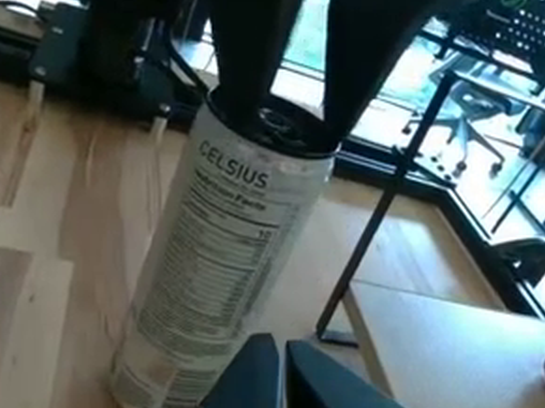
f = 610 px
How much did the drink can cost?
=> Can't tell from the photo.
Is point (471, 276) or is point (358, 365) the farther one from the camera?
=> point (471, 276)
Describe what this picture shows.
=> A pale Celsius can with dark gripper fingers at its top is seen close up in front of a light wood surface, with a metal-framed piece of furniture and an office chair further back.
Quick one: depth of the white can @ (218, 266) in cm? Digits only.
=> 23
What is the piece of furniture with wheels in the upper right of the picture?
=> It is an office chair.
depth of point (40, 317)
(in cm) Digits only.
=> 31
